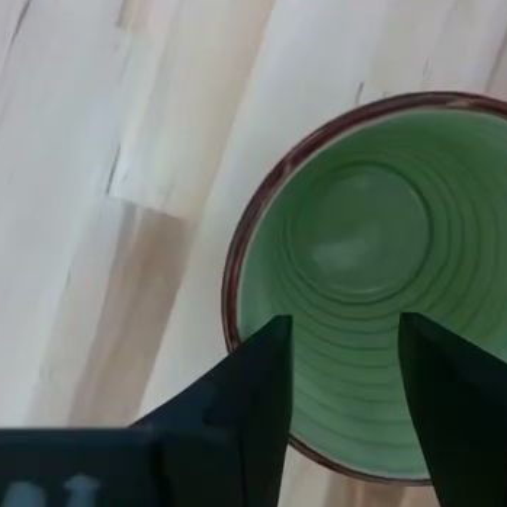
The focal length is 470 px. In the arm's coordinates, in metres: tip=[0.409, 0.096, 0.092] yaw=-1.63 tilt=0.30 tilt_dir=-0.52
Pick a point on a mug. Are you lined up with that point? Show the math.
Mug: pixel (437, 211)
Where the gripper would land: (300, 286)
Offset right in the picture ~ 0.052 m
Offset up in the picture ~ 0.029 m
Picture right, in the arm's axes = (cos(yaw), sin(yaw)) = (cos(-1.63), sin(-1.63)) = (-0.059, -0.998)
Picture up, in the arm's axes = (-sin(yaw), cos(yaw)) = (0.998, -0.059)
Move = offset right * picture right + offset up * picture up = 0.052 * (-0.059, -0.998) + 0.029 * (0.998, -0.059) = (0.026, -0.054) m
Goal = tip + move = (0.409, 0.096) + (0.026, -0.054) = (0.435, 0.042) m
Length of the move = sqrt(0.026**2 + (-0.054)**2) = 0.060 m
Lined up (within 0.02 m)? 0.060 >= 0.02, so no
